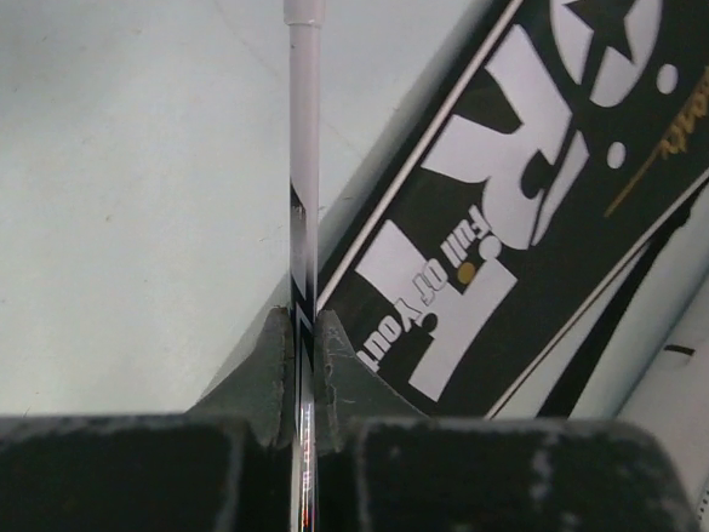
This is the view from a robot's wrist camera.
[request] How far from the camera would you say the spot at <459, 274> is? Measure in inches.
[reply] About 11.0 in.
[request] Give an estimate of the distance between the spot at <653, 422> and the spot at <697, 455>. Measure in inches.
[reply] About 1.3 in.
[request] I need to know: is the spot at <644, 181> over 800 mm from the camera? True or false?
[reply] False.
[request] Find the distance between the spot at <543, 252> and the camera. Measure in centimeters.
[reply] About 31.2 cm.
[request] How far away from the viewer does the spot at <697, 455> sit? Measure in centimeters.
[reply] About 39.1 cm.
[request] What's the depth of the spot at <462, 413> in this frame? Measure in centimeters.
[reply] About 30.5 cm.
